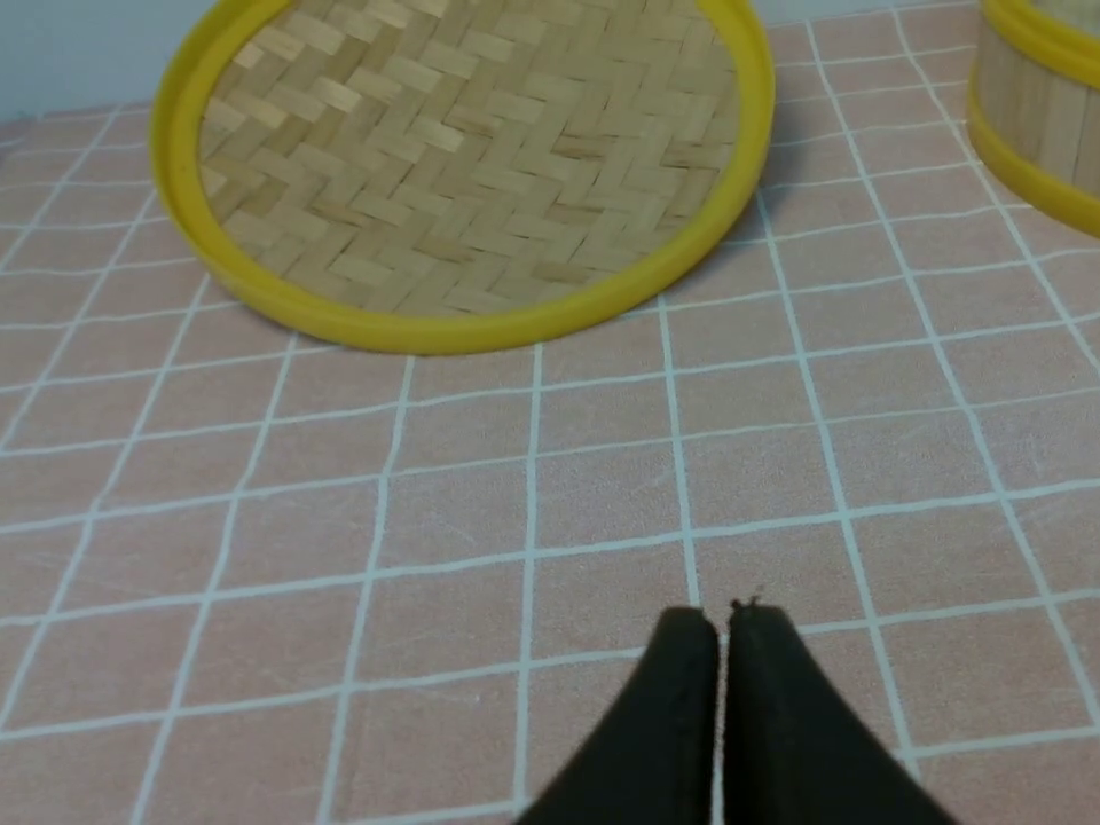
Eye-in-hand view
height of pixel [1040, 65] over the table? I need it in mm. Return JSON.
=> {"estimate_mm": 56}
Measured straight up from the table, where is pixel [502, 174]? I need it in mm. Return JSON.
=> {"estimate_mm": 30}
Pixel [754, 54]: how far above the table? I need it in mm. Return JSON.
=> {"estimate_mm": 45}
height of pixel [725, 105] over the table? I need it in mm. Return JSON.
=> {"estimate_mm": 37}
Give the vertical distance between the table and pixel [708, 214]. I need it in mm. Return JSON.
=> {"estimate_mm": 23}
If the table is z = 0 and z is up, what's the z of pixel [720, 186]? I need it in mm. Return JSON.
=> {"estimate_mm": 27}
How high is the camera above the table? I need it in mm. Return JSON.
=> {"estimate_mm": 228}
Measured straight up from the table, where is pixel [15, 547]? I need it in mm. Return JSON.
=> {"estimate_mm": 0}
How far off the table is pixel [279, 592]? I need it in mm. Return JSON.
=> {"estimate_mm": 0}
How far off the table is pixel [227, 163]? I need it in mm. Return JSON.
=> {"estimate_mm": 41}
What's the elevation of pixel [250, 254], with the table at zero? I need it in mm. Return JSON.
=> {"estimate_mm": 23}
